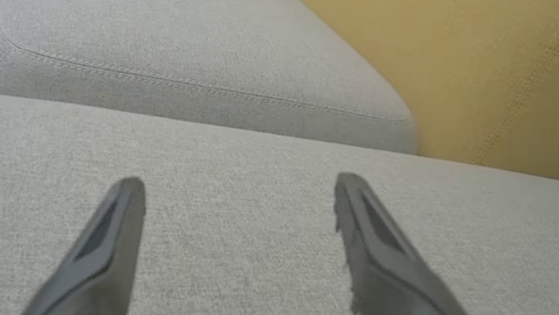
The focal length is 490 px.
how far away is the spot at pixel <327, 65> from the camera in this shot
25.2in
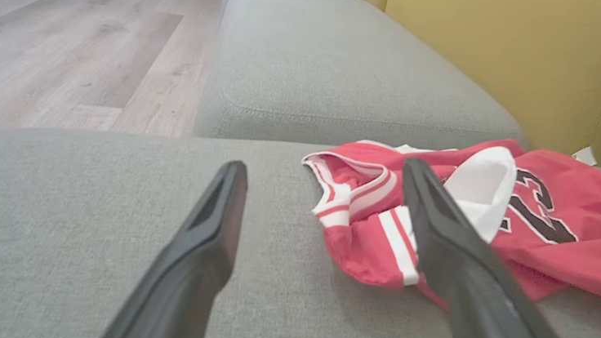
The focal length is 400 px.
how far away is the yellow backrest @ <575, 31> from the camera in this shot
24.8in
